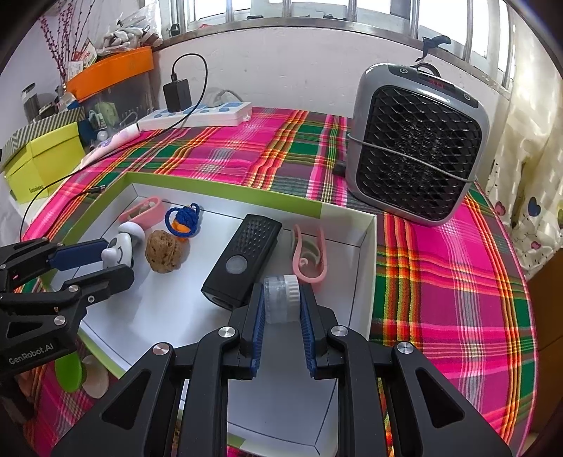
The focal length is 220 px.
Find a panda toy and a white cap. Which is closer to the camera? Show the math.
Panda toy: at (121, 245), depth ≈ 13.1 cm
White cap: at (292, 289), depth ≈ 10.6 cm
Depths: 10.6 < 13.1
Answer: white cap
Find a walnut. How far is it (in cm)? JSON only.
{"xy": [164, 251], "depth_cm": 13.1}
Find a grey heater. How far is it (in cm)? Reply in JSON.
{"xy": [415, 147], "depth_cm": 13.0}
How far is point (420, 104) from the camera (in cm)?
10.7
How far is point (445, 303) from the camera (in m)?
0.126
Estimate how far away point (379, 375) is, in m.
0.064
